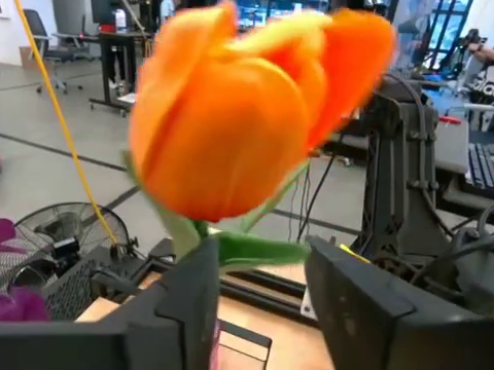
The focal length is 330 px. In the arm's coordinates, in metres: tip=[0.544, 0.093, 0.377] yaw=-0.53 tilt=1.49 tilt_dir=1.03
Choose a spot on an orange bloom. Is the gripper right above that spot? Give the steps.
Orange bloom: at (246, 113)
Going straight down, the gripper lands at: (258, 246)
Gap right in the image ≈ -0.009 m
Gap up in the image ≈ -0.006 m (measured parallel to the ground, though from here the point appears above the landing spot)
Image right, in the arm's axes = (cos(yaw), sin(yaw)) = (cos(-0.53), sin(-0.53)) = (0.863, -0.506)
Image up, in the arm's axes = (-sin(yaw), cos(yaw)) = (0.506, 0.863)
Move = gap right * image right + gap up * image up = -0.009 * (0.863, -0.506) + (-0.006) * (0.506, 0.863) = (-0.011, -0.001) m
Goal = tip + move = (0.544, 0.093) + (-0.011, -0.001) = (0.533, 0.092) m
Length of the move = sqrt((-0.011)^2 + (-0.001)^2) = 0.011 m
Lined up (within 0.02 m)? 0.011 < 0.02, so yes
